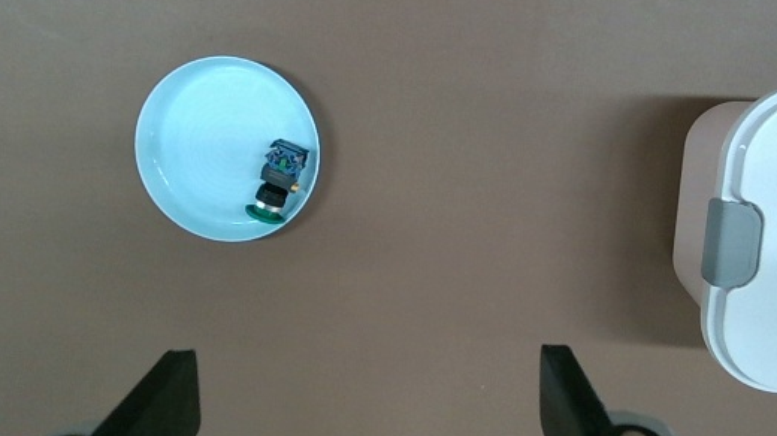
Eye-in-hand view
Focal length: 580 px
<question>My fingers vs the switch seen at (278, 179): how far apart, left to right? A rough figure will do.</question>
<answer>left 12 centimetres</answer>
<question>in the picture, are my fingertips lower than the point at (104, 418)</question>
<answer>no</answer>
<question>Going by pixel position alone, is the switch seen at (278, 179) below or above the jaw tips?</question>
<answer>above</answer>
